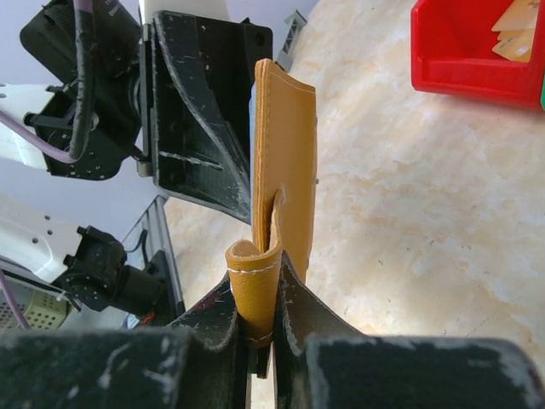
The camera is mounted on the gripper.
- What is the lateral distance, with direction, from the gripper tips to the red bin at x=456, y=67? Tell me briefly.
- From here, 14.8 cm to the right.
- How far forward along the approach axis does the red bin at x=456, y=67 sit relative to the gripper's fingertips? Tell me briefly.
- Looks like 19.0 cm.
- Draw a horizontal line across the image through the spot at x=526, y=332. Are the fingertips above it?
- Yes.
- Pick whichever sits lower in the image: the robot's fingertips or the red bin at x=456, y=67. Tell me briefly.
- In the image, the robot's fingertips appear lower than the red bin at x=456, y=67.
